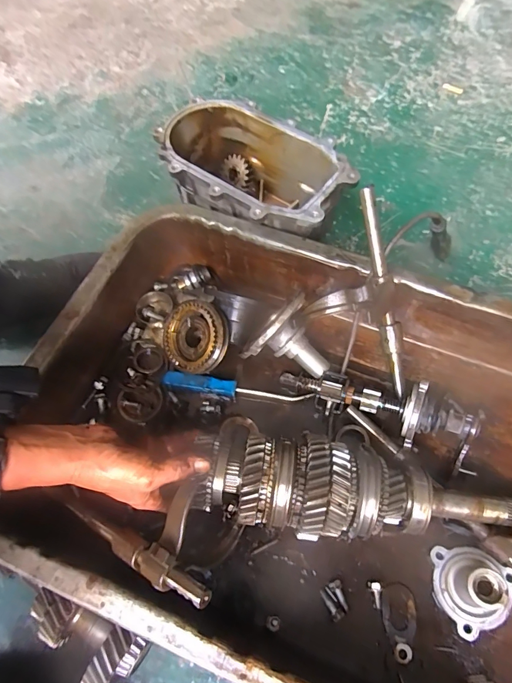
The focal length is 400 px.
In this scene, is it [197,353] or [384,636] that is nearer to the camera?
[384,636]

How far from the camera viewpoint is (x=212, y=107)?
598mm

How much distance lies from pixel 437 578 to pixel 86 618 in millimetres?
348

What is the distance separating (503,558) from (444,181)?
1.891ft

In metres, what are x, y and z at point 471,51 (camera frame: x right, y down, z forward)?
(0.436, -0.569, 0.843)

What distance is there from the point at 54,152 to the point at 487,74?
2.708ft

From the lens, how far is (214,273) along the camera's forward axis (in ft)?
1.958

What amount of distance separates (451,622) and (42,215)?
795 mm

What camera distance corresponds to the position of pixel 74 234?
26.01 inches

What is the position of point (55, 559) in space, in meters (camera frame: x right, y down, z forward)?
(-0.175, 0.194, 0.335)

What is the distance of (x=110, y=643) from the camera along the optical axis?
318 millimetres

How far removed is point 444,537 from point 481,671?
0.398 ft

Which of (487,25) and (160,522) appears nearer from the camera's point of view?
(160,522)

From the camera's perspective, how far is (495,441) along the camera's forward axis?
0.460 m

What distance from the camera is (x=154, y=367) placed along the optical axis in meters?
0.534

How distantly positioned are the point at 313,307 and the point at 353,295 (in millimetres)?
50

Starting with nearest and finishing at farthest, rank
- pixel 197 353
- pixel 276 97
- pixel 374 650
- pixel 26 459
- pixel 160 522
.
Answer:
pixel 26 459, pixel 374 650, pixel 160 522, pixel 197 353, pixel 276 97

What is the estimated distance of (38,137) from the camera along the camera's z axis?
2.548ft

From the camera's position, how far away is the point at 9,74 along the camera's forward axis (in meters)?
0.863

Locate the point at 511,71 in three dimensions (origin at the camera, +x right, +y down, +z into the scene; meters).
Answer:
(0.501, -0.514, 0.812)

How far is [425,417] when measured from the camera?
427 millimetres

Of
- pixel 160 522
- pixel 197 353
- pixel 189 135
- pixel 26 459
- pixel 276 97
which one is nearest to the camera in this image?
pixel 26 459

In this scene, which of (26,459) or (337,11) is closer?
(26,459)
